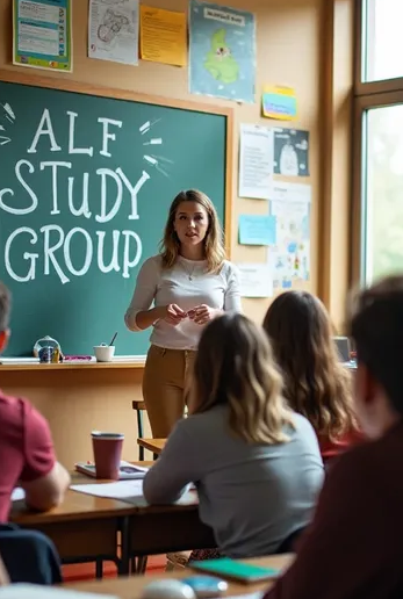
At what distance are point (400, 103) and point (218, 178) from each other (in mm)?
1139

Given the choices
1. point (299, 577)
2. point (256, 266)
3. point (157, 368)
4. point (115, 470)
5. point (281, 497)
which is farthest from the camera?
point (256, 266)

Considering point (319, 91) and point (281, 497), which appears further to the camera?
point (319, 91)

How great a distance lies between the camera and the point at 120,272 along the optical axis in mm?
5573

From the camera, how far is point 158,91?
5694mm

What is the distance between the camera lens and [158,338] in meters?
5.15

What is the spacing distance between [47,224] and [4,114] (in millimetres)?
551

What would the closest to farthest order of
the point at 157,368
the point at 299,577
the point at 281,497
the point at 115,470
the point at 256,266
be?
the point at 299,577, the point at 281,497, the point at 115,470, the point at 157,368, the point at 256,266

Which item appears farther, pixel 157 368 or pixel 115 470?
pixel 157 368

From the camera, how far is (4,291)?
243 centimetres

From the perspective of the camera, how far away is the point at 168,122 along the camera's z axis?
226 inches

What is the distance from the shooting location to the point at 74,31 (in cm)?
536

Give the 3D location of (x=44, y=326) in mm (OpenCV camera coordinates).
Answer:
(-747, 130, 5260)

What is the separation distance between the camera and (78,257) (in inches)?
213

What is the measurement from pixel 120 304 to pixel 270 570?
3.62 meters

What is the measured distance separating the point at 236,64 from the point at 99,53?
89cm

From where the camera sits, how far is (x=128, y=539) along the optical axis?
8.95 feet

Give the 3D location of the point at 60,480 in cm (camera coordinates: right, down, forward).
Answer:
(-33, 42, 255)

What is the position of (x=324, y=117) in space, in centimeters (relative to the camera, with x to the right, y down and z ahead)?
(71, -105, 645)

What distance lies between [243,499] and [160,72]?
139 inches

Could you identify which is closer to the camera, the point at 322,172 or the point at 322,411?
the point at 322,411

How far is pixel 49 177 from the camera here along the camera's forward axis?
529 centimetres

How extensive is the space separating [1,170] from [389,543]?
3992 mm
